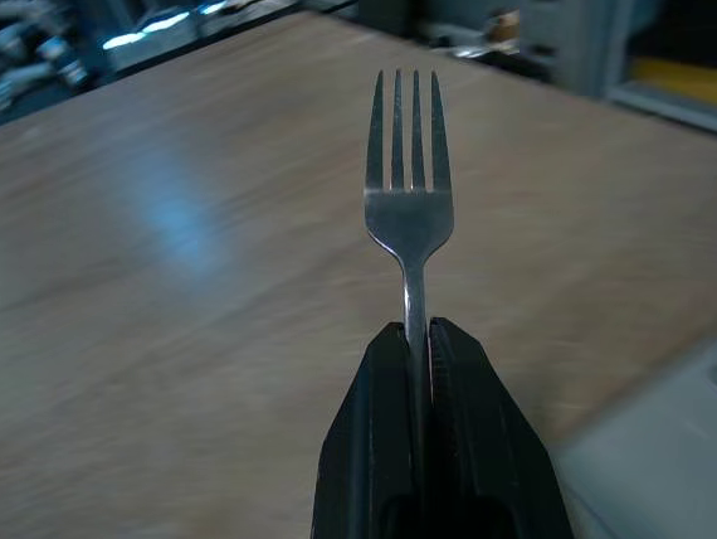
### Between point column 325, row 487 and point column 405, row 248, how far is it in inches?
2.4 inches

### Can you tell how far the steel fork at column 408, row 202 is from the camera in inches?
5.0 inches

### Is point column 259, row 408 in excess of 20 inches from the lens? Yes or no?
No

